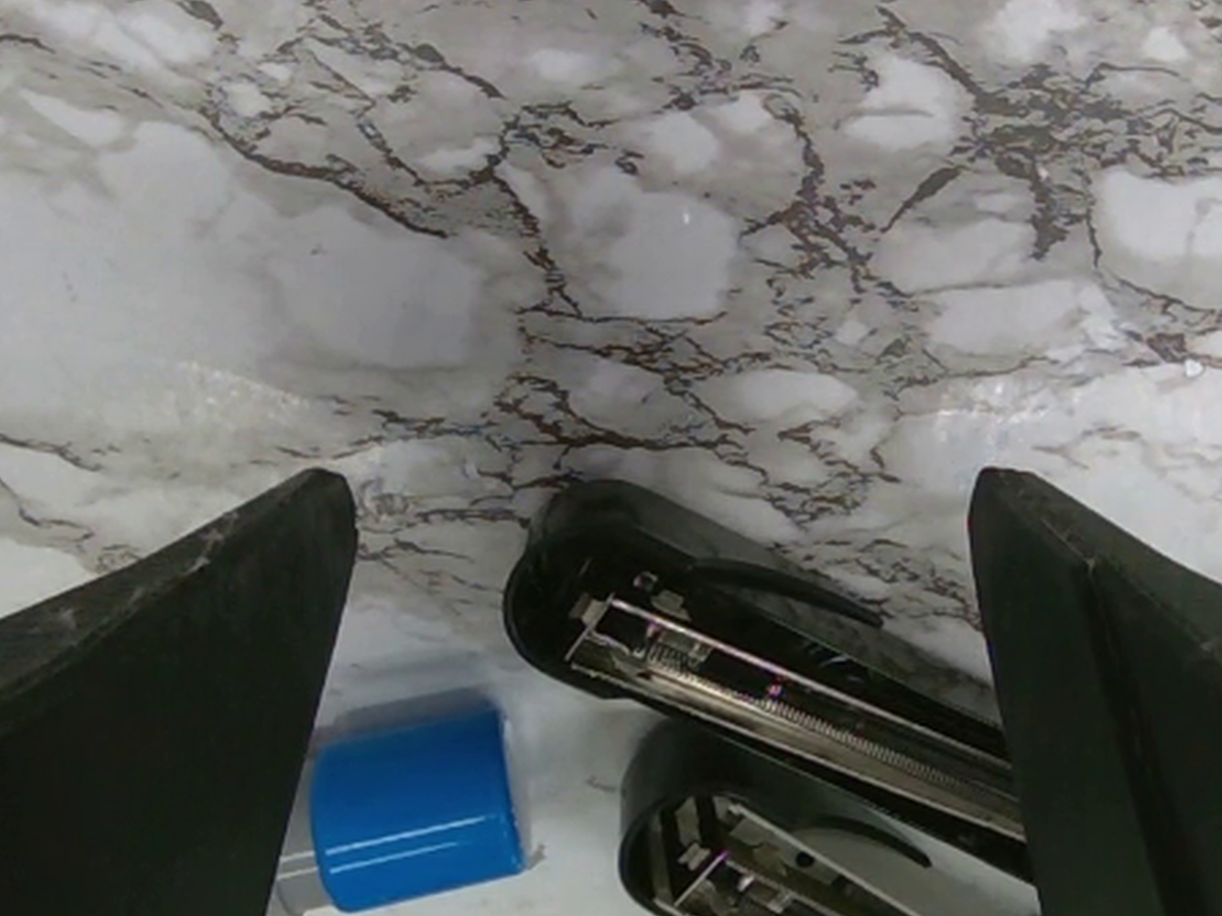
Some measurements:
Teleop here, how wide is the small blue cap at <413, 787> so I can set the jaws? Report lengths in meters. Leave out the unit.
0.03
